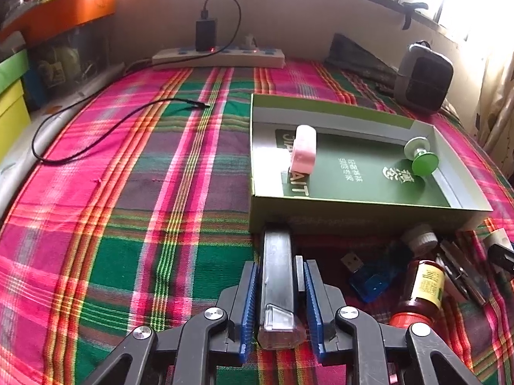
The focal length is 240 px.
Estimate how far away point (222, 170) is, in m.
0.195
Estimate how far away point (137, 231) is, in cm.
14.6
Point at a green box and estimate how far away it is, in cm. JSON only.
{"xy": [363, 187], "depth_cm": 20.4}
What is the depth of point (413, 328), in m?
0.062
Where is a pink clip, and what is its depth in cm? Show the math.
Pixel: (305, 143)
Opposite edges: (292, 147), (316, 150)
Span in pixels = sqrt((316 - 292)^2 + (150 - 147)^2) = 24 px
Physical span: about 1.9 cm
Depth = focal length * physical span / span in pixels = 240 * 1.9 / 24 = 19.0 cm
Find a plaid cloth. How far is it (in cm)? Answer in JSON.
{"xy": [133, 234], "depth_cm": 14.4}
